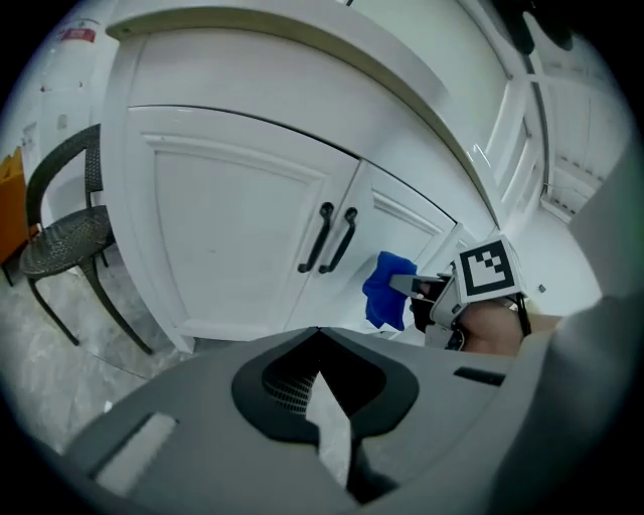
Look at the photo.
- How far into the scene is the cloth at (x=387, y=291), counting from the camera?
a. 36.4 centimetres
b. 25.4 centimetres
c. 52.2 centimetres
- b.
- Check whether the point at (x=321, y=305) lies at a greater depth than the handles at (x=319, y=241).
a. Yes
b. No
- a.
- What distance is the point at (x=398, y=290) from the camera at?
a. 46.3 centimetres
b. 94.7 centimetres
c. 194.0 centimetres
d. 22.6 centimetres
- d.
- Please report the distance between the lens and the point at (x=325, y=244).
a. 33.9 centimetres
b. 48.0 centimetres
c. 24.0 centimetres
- c.
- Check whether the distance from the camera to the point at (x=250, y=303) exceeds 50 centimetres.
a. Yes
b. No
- b.
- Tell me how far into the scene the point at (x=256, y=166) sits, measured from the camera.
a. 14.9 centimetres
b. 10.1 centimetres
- a.
